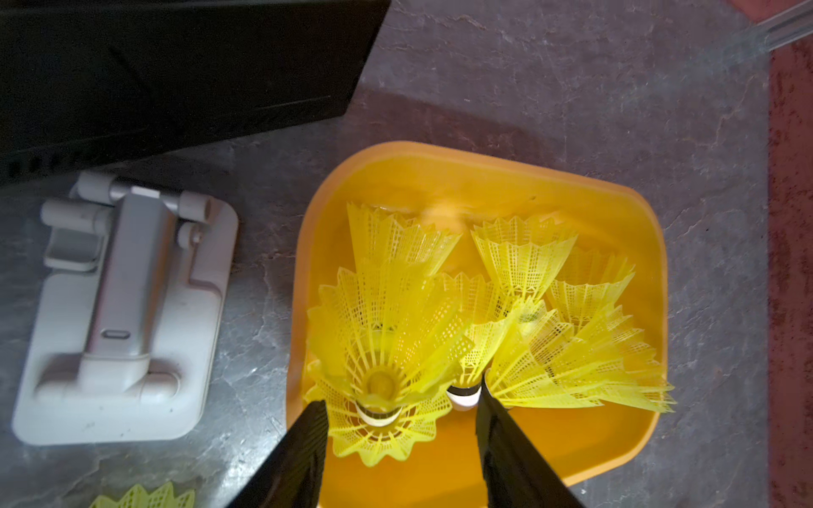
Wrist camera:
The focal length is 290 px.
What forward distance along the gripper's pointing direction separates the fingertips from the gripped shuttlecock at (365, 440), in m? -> 0.006
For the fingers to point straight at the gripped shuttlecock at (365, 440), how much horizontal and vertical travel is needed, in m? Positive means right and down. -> -0.015, +0.024
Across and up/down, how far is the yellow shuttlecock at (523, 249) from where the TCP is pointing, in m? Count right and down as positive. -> +0.071, -0.013
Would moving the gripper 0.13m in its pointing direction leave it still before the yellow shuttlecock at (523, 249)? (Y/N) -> N
